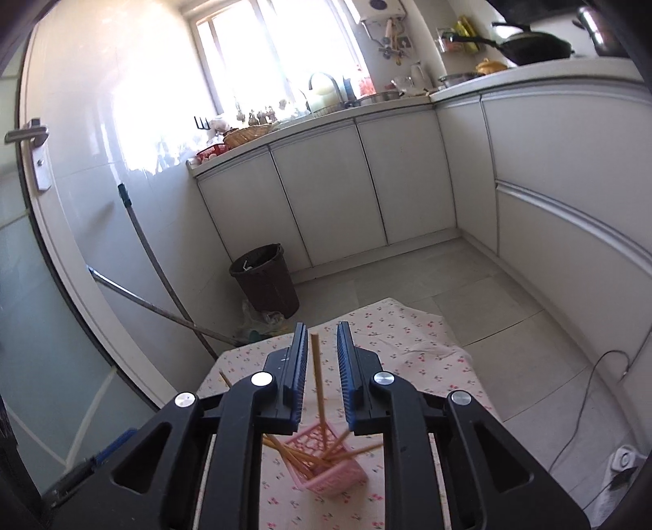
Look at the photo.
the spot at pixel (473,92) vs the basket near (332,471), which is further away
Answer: the spot at pixel (473,92)
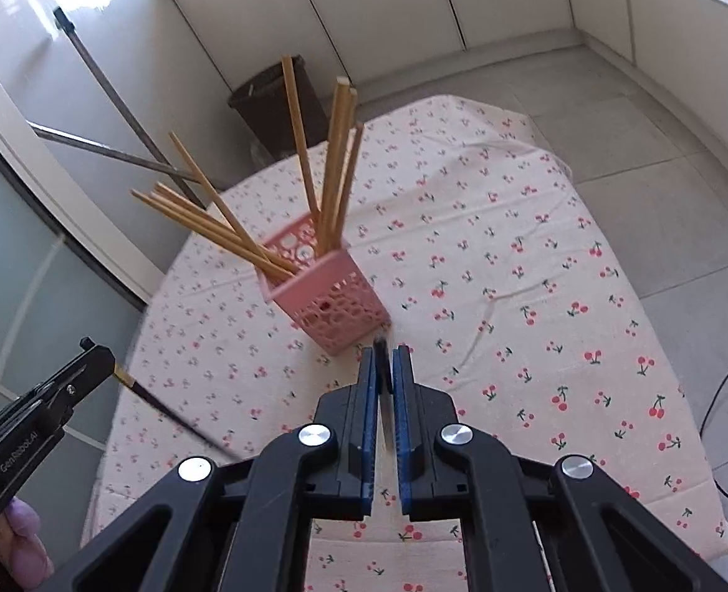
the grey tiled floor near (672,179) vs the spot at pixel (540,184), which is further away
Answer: the grey tiled floor near (672,179)
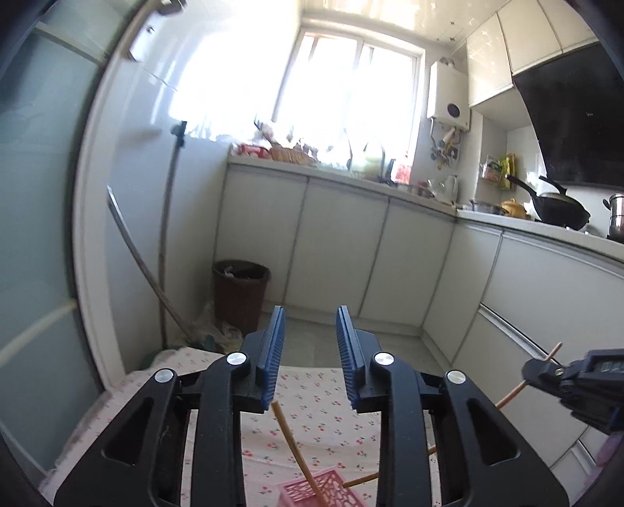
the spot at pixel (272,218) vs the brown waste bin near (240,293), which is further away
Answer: the spot at pixel (272,218)
